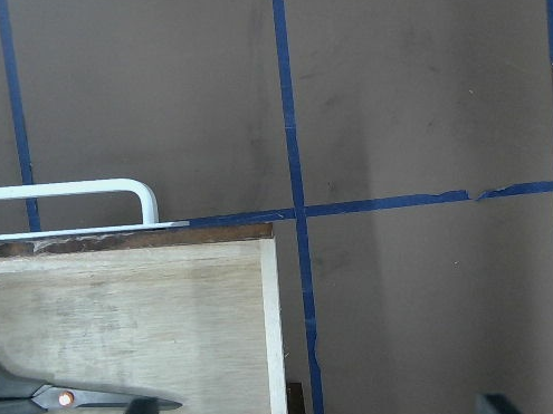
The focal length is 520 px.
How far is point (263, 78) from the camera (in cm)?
46.2
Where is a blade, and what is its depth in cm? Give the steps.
Pixel: (53, 397)
Edge pixels: (34, 397), (164, 398)
Apparent span = sqrt((164 - 34)^2 + (398 - 397)^2) = 130 px
Actual span ≈ 8.9 cm
Depth = focal length * actual span / apparent span = 520 * 8.9 / 130 = 35.6 cm
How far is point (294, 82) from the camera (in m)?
0.463
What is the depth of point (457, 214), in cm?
47.5
